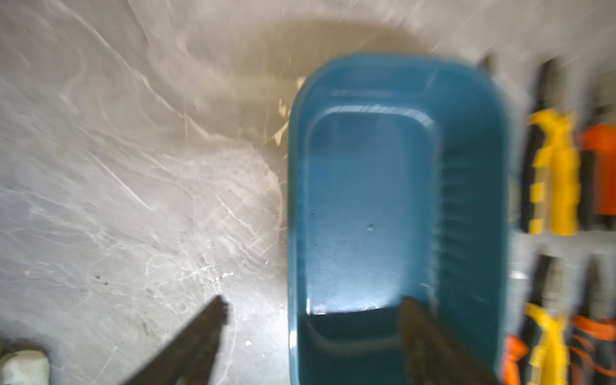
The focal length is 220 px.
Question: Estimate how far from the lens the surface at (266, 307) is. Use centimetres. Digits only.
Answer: 20.1

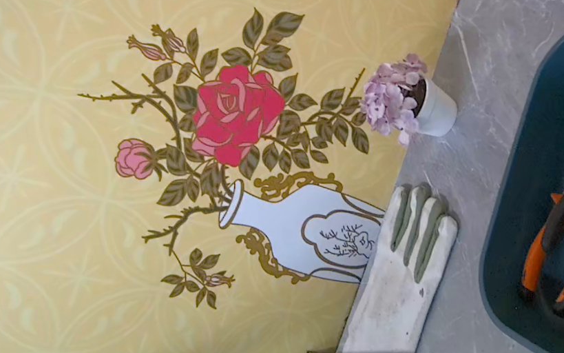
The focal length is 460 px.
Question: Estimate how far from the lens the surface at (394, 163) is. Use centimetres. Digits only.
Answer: 69.9

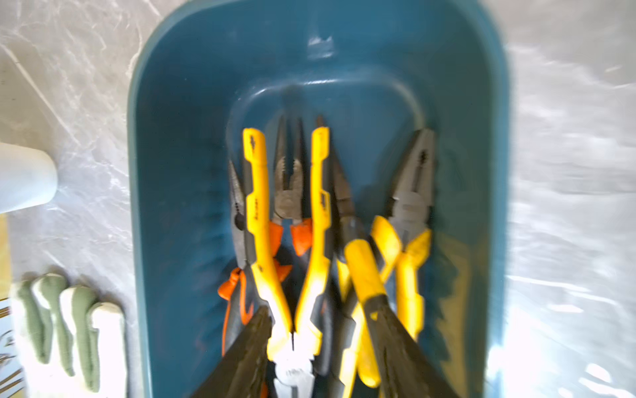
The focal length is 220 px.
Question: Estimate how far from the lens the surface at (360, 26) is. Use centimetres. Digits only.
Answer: 11.1

